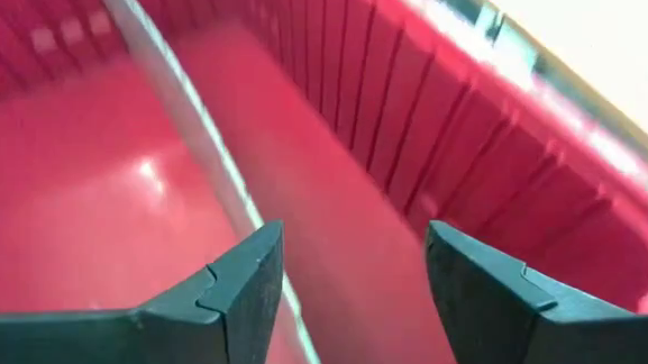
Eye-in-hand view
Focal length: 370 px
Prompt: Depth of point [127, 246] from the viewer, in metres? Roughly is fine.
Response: 0.33 metres

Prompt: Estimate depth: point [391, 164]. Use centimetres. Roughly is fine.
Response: 34 centimetres

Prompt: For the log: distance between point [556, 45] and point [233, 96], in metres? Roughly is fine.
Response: 0.43 metres

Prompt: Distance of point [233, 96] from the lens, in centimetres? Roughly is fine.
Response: 44 centimetres

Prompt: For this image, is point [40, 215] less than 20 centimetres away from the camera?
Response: no

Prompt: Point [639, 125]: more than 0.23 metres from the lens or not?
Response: yes

